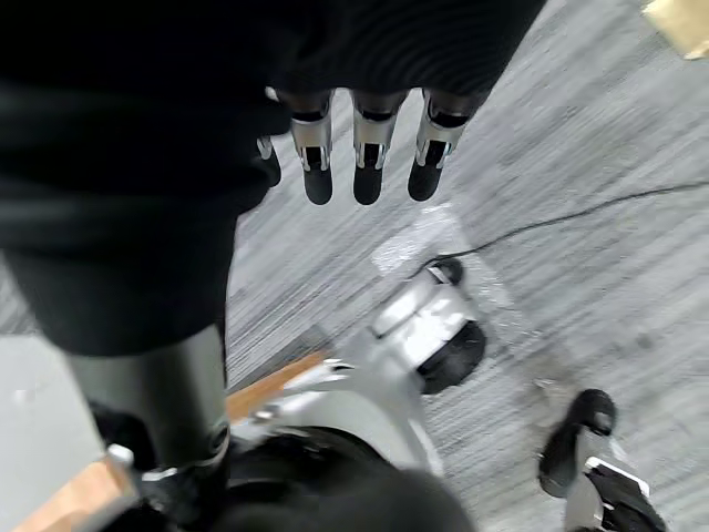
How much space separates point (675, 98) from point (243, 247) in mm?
935

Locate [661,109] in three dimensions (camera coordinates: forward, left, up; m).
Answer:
(0.589, -0.568, 0.305)

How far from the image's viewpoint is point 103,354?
2.40 inches

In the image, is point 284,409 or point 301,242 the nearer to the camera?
point 284,409

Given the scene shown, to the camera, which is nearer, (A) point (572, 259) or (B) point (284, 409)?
(B) point (284, 409)

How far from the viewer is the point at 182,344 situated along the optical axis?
6.5 cm

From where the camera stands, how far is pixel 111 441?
0.08 metres

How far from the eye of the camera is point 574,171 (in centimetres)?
63.2

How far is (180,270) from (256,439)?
0.12m

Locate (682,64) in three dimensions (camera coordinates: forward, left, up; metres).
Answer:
(0.575, -0.601, 0.382)

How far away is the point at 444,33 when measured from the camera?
0.06 m

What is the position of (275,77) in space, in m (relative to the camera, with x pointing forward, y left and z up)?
(0.058, 0.012, 0.035)

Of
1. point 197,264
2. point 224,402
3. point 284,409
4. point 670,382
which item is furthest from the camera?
point 670,382

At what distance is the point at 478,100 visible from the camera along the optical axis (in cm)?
10.3

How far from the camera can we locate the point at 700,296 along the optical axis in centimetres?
58.4

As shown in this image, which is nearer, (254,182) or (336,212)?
(254,182)

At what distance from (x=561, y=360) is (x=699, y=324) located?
23.6 centimetres

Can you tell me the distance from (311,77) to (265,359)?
85.9cm

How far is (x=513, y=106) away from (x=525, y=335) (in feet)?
1.48

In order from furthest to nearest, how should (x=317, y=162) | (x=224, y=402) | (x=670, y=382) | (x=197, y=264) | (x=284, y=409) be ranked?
(x=670, y=382), (x=284, y=409), (x=317, y=162), (x=224, y=402), (x=197, y=264)

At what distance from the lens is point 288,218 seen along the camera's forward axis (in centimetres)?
82.2

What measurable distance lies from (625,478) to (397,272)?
0.48 metres

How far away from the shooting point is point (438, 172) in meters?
0.16
